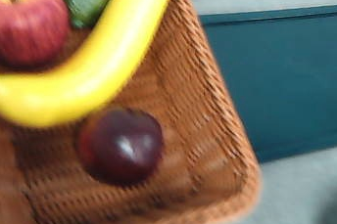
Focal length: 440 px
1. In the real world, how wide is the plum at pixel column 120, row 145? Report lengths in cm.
5.9 cm
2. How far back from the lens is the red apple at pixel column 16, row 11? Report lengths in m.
0.309 m
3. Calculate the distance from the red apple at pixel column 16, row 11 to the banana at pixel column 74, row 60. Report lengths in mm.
51 mm
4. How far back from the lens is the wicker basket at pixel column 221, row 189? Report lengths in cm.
34.8 cm
